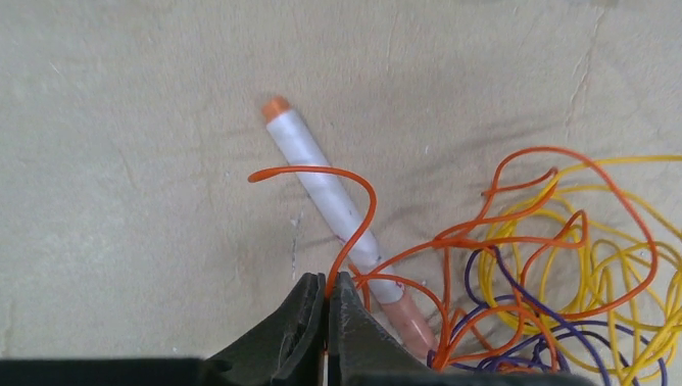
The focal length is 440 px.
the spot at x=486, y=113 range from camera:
0.193 meters
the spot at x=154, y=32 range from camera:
0.166 meters
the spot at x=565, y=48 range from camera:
0.200 meters
